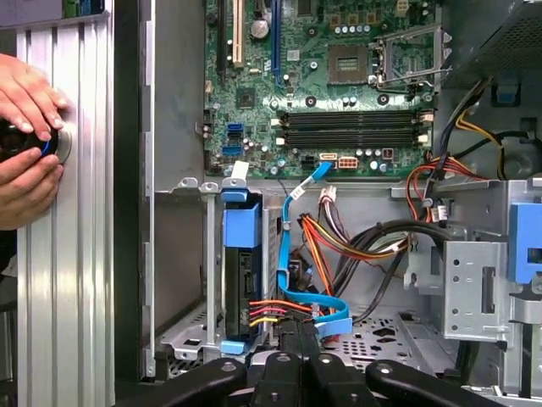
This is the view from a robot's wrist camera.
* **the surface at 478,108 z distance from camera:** 34 cm
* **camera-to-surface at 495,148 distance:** 34 cm
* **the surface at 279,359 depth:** 12 cm
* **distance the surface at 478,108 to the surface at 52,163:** 50 cm
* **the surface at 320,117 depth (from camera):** 35 cm
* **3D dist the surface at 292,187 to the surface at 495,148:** 21 cm
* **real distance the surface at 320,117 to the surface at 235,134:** 9 cm
